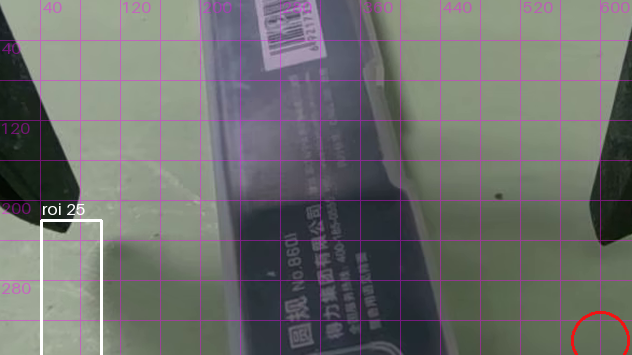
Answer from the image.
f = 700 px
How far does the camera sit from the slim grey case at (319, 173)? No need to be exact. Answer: 5 inches
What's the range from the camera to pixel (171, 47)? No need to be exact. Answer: 7 inches
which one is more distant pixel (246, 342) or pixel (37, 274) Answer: pixel (37, 274)
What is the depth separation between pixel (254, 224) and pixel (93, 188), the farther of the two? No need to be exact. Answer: 1 inch
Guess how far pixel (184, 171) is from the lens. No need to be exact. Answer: 6 inches
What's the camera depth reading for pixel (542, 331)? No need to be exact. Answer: 5 inches
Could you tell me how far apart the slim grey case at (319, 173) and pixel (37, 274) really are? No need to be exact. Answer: 2 inches
